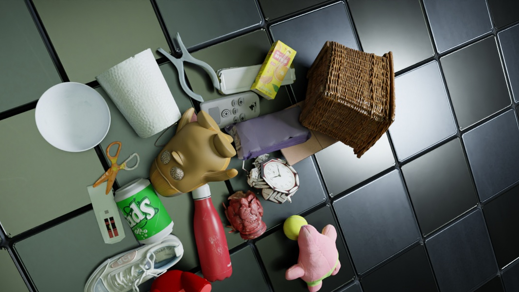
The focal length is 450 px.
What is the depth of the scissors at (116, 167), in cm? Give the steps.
Edges: (121, 144), (92, 187)
Actual size across the view ~ 11.8 cm
Size in the image = sqrt((121 - 92)**2 + (187 - 144)**2) = 52 px
Depth = focal length * actual size / size in the image = 450 * 11.8 / 52 = 102.1 cm
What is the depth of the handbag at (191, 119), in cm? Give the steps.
Edges: (154, 145), (196, 114)
Actual size across the view ~ 12.5 cm
Size in the image = sqrt((196 - 154)**2 + (145 - 114)**2) = 52 px
Depth = focal length * actual size / size in the image = 450 * 12.5 / 52 = 108.2 cm
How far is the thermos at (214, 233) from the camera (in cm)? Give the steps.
Edges: (200, 186), (220, 280)
Actual size across the view ~ 23.5 cm
Size in the image = sqrt((220 - 200)**2 + (280 - 186)**2) = 96 px
Depth = focal length * actual size / size in the image = 450 * 23.5 / 96 = 110.2 cm
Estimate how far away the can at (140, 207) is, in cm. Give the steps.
Edges: (127, 183), (160, 240)
Actual size across the view ~ 15.0 cm
Size in the image = sqrt((160 - 127)**2 + (240 - 183)**2) = 66 px
Depth = focal length * actual size / size in the image = 450 * 15.0 / 66 = 102.3 cm
